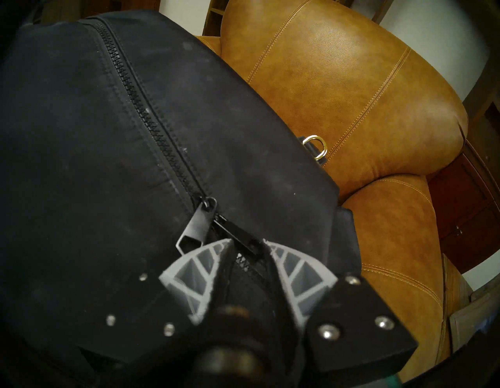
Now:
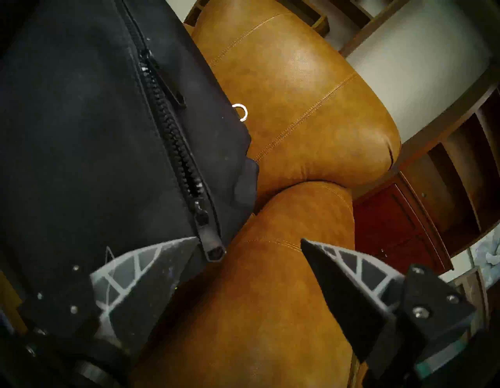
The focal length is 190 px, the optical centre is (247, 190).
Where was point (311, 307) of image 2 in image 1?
hidden
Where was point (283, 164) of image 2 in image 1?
[351, 166]
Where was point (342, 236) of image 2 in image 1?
[429, 242]
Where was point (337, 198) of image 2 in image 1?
[416, 194]
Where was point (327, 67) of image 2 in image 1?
[377, 48]
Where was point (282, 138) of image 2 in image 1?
[345, 139]
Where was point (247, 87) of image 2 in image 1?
[295, 91]
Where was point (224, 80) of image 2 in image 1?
[268, 89]
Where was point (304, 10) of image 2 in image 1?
out of view
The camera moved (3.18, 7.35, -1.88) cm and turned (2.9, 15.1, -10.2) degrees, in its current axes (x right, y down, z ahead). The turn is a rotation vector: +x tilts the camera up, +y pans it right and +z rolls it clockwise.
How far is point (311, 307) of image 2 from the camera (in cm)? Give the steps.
Match in image 1: hidden, so can't triangulate
Depth by eye ≈ 23.2 cm
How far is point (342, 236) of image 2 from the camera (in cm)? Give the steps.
Match in image 1: (429, 242)
Lens distortion: too large to triangulate
Depth by eye ≈ 39.8 cm
